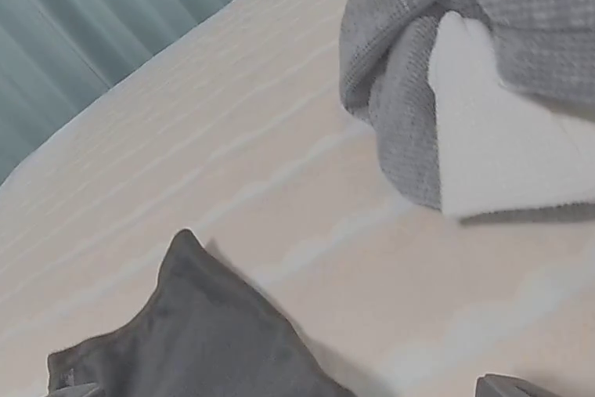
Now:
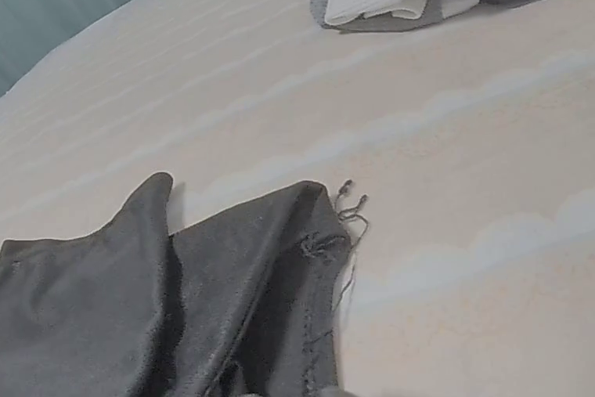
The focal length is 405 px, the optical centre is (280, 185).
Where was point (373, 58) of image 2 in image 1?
[569, 301]
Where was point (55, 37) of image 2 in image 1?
[20, 149]
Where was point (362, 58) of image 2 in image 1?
[547, 300]
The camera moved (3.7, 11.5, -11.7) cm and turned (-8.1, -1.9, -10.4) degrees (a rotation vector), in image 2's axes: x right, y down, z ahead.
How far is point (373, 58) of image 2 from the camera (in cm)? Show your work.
In image 1: (569, 301)
Lens distortion: too large to triangulate
Depth by eye ~ 23.4 cm
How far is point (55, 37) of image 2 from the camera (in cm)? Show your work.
In image 1: (20, 149)
Lens distortion: too large to triangulate
Depth by eye ~ 166.6 cm
